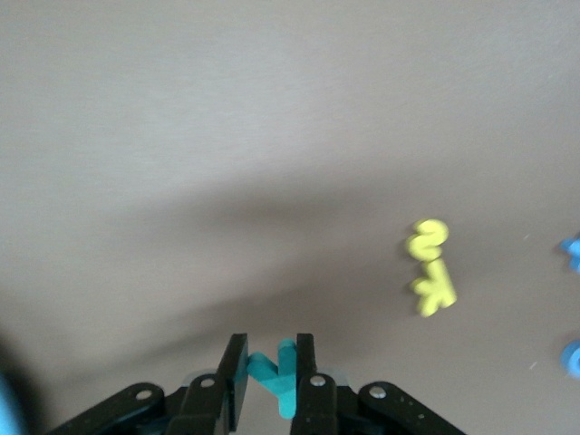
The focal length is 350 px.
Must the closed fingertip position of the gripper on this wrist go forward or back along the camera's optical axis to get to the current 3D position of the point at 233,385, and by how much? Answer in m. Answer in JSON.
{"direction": "back", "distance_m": 0.038}

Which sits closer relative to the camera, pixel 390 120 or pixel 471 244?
pixel 390 120

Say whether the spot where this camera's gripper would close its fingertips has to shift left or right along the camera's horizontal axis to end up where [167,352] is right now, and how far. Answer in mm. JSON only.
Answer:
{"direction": "left", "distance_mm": 68}

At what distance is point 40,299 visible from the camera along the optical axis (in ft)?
0.665

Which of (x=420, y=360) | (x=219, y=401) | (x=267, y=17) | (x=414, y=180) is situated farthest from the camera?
(x=420, y=360)

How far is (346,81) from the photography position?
204 mm

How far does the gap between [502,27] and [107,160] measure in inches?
9.65

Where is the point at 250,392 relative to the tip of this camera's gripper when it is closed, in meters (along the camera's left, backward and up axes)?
(0.017, -0.064, -0.050)

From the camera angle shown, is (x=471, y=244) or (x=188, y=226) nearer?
(x=188, y=226)

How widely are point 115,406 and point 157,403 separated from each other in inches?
0.46

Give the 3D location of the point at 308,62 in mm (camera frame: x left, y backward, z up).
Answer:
(-9, -199, 91)

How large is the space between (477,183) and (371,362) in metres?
0.137

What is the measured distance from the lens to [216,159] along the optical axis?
0.202 m

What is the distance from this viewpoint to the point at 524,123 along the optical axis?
0.222 meters

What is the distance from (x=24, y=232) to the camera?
0.643 ft

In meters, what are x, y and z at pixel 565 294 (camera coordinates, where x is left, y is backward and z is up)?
(-0.194, -0.247, -0.052)

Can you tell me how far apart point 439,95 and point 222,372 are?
194 millimetres

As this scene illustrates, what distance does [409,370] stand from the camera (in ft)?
0.789

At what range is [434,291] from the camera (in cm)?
22.8

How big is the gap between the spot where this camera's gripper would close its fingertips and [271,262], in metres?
0.064

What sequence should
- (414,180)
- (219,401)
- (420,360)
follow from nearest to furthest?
(219,401) → (414,180) → (420,360)

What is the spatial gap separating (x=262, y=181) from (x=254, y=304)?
0.077 metres

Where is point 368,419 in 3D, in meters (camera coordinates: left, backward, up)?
(-0.023, -0.104, -0.059)

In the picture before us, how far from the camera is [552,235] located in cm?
23.8

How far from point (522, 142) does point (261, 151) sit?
0.550 feet

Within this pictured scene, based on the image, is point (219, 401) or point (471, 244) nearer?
point (219, 401)

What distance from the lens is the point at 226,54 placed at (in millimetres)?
193
